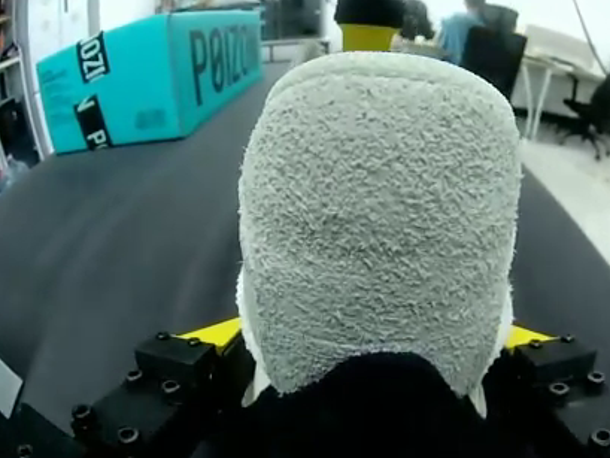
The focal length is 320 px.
**Could you tell me how far apart pixel (573, 103) and pixel (597, 84) really are?
Options: 1.0 ft | 4.4 ft | 2.1 ft | 0.5 ft**
2.1 ft

**Estimate the distance from the camera to pixel (421, 15).
Options: 20.5 ft | 10.3 ft | 7.3 ft | 14.5 ft**
7.3 ft

**Which object has the greater depth, pixel (607, 278) or pixel (475, 172)?
Options: pixel (607, 278) | pixel (475, 172)**
pixel (607, 278)

**Is pixel (597, 84) more distant from the camera than 5 ft?
Options: Yes | No**
Yes

**Tell me the distance between pixel (531, 154) and pixel (475, 172).
Options: 55.1 ft | 16.3 ft | 29.9 ft | 8.9 ft**
8.9 ft

**Distance of pixel (421, 66) from camera < 0.4 ft?
Options: Yes | No**
Yes

**I want to know how far pixel (573, 103) is from the camera.
Options: 1.3 ft | 6.4 ft | 2.9 ft**
6.4 ft

